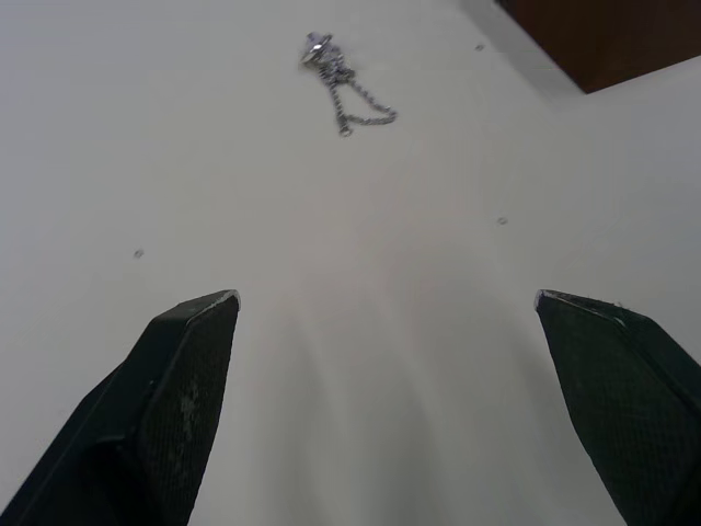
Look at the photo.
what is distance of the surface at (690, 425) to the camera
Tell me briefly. Roughly 5.8 centimeters.
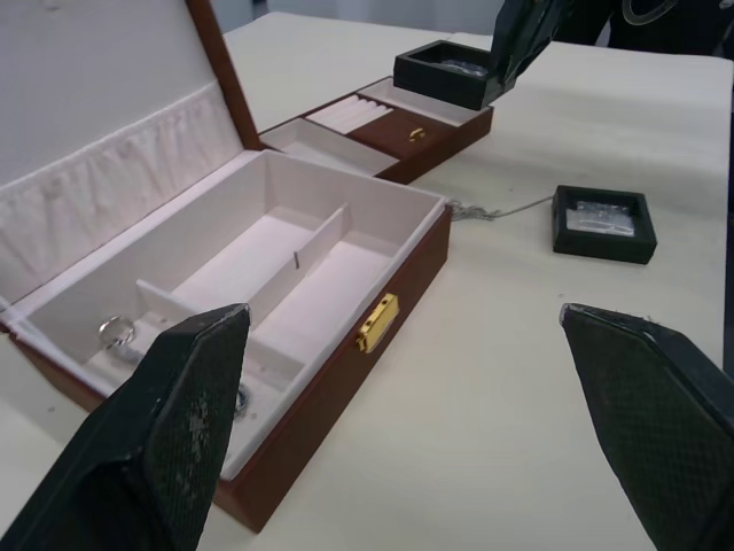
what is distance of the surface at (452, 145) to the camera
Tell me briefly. Roughly 45.2 centimeters.
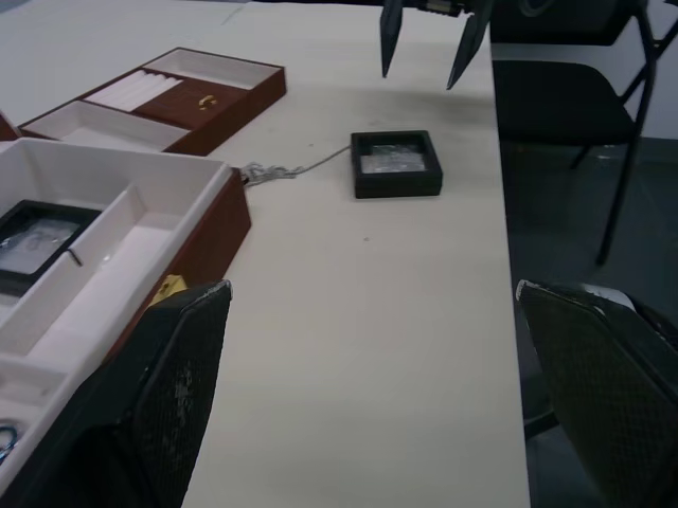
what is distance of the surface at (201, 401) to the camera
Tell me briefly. Roughly 7.9 centimeters.
